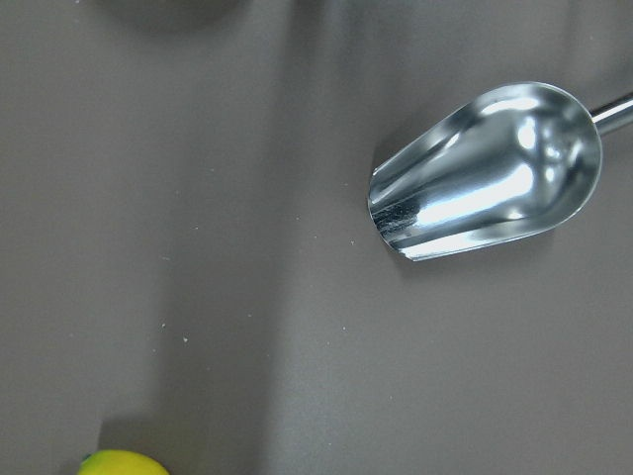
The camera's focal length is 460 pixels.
What's the camera depth reading for the surface at (283, 284), in centimeters? Roughly is fine.
=> 34 centimeters
Need depth of the surface at (600, 287) from the camera. I need it in centimeters. Roughly is fine.
=> 33 centimeters
If I'm looking through this camera, how far away is the surface at (521, 57), in centimeters? Roughly is fine.
=> 32 centimeters
